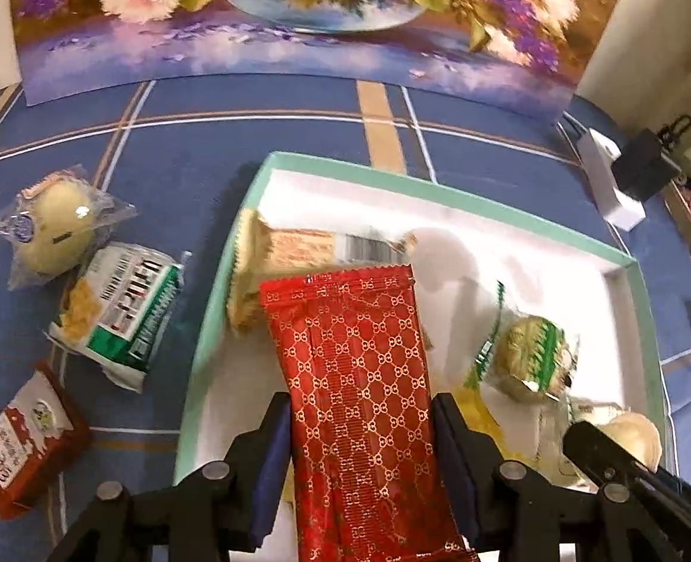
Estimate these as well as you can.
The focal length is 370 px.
Q: Is the red wafer packet at pixel <362, 412> nearer to the point the photo was taken from than the spot at pixel <548, 507>? Answer yes or no.
A: no
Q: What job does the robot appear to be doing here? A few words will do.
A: Moving wrapped snacks with a gripper
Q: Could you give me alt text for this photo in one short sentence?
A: A black gripper holds a red and gold packet above a shallow box of wrapped snacks on a blue tablecloth.
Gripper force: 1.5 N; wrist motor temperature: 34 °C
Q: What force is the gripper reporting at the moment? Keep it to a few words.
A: 1.5 N
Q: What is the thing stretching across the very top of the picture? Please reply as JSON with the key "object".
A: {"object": "painting of flowers in a vase"}
Q: For the tray at pixel <338, 166> and the spot at pixel <189, 483>, whose distance to the camera is larger?
A: tray at pixel <338, 166>
